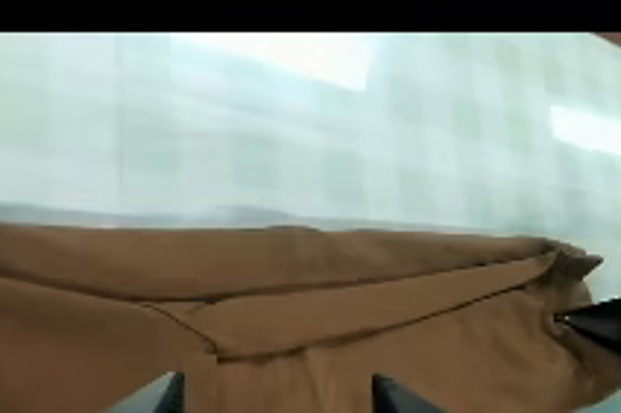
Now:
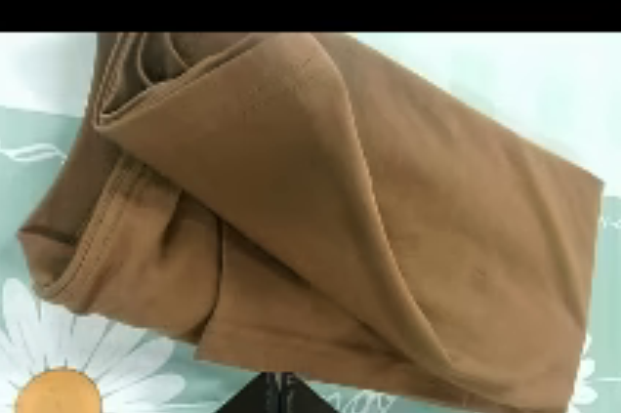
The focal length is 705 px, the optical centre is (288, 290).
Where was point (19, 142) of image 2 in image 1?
out of view
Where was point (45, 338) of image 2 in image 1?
out of view
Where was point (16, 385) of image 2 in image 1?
out of view
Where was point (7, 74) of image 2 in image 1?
out of view
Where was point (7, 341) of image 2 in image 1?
out of view
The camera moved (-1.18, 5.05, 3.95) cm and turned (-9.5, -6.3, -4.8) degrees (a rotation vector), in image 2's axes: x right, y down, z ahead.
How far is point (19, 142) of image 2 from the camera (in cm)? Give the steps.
In image 1: out of view, so can't triangulate
Depth by eye ≈ 30.6 cm
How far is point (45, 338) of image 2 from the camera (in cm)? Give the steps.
In image 1: out of view, so can't triangulate
Depth by eye ≈ 30.9 cm
